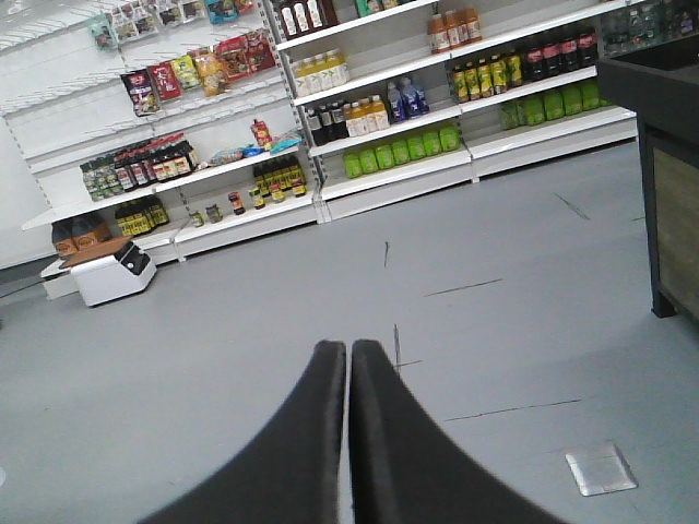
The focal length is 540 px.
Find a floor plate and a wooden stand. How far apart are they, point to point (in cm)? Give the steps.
Floor plate: at (600, 468), depth: about 118.0 cm
Wooden stand: at (672, 164), depth: about 127.9 cm
Difference in the image plane: about 71.1 cm
Depth difference = 127.9 - 118.0 = 9.9 cm
Total distance = sqrt(difference in the image plane^2 + depth difference^2) = sqrt(71.1^2 + 9.9^2) = 71.8 cm
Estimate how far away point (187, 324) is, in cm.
246.7
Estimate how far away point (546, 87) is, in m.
2.940
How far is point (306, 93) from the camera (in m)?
3.018
